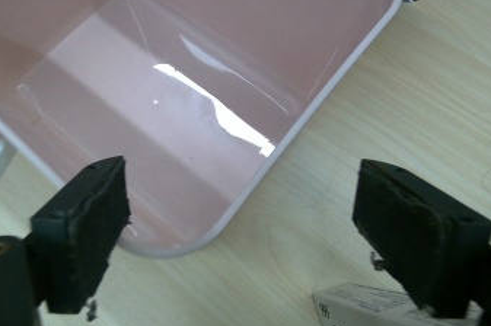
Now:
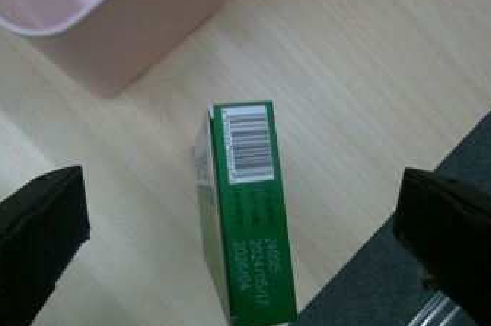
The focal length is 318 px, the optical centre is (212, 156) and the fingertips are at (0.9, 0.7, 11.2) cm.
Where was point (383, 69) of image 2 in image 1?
out of view
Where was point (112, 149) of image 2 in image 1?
[213, 314]
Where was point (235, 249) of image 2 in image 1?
out of view
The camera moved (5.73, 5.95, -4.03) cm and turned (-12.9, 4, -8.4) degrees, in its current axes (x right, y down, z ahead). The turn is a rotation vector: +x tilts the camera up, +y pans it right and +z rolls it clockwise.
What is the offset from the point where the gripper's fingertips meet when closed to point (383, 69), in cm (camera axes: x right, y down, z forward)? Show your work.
Match in image 1: out of view, so can't triangulate
Depth by eye: about 29.1 cm
Right of the camera: about 15.9 cm
Down from the camera: about -8.1 cm
From the fingertips = (right, down, depth) - fingertips = (15.9, -8.1, 29.1) - (0.9, 0.7, 11.2) = (15.0, -8.8, 17.9) cm
Would closing now pinch that exact spot? no
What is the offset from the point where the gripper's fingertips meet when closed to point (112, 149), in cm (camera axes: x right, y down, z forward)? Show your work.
Match in image 1: (213, 314)
Lens distortion: small
Without the rotation = (213, 314) rotated by (12.9, -4, 8.4) degrees = (175, 230)
Shift in y = 230 - 149 = 81 px
Pixels from centre = 230 - 156 = 74 px
Depth = (focal length * move down - pixels from centre * move ahead) / shift = (318 * 5.95 - 74 * (-4.03)) / 81 = (1892.1 - (-298.22)) / 81 = 2190.32 / 81 = 27.0 cm
Right of the camera = (x - centre x) * depth / focal length = (112 - 212) * 27.0 / 318 = -8.5 cm
Down from the camera = (y - centre y) * depth / focal length = (149 - 156) * 27.0 / 318 = -0.6 cm
From the fingertips = (right, down, depth) - fingertips = (-8.5, -0.6, 27.0) - (0.9, 0.7, 11.2) = (-9.4, -1.3, 15.8) cm
Would closing now pinch that exact spot? no
